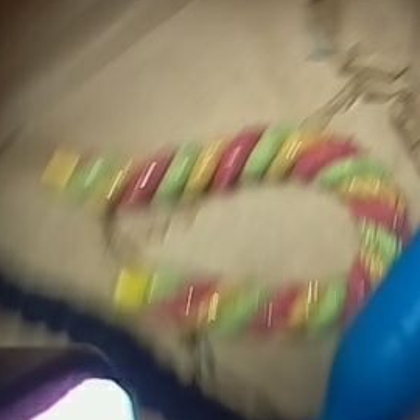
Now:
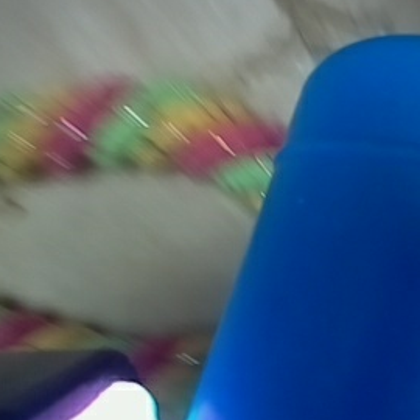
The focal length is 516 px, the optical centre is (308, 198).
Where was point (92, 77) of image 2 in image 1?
[238, 130]
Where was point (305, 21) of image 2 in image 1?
[360, 80]
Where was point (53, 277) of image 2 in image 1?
[222, 257]
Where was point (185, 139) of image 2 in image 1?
[298, 158]
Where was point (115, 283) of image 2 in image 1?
[261, 257]
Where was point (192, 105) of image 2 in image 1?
[300, 137]
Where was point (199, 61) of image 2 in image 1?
[299, 113]
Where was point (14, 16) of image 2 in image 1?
[189, 101]
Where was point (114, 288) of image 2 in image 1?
[260, 260]
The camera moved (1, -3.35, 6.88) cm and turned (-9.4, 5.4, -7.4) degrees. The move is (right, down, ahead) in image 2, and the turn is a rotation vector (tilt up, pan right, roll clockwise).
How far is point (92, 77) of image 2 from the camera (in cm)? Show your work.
Same point in image 1: (238, 130)
Lens distortion: small
With the camera's turn undone = (238, 130) rotated by (9.4, -5.4, 7.4) degrees = (200, 27)
Shift in x = 200 - 92 = 108 px
Pixels from centre = 200 - 308 = -108 px
Depth = (focal length · move right - pixels from centre · move ahead) / shift = (516 · 1 - (-108) · 6.88) / 108 = (516 - (-743.04)) / 108 = 1259.04 / 108 = 11.7 cm
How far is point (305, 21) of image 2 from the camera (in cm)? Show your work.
Same point in image 1: (360, 80)
Lens distortion: small
With the camera's turn undone = (360, 80) rotated by (9.4, -5.4, 7.4) degrees = (334, -7)
Shift in x = 334 - 305 = 29 px
Pixels from centre = 334 - 308 = 26 px
Depth = (focal length · move right - pixels from centre · move ahead) / shift = (516 · 1 - 26 · 6.88) / 29 = (516 - 178.88) / 29 = 337.12 / 29 = 11.6 cm
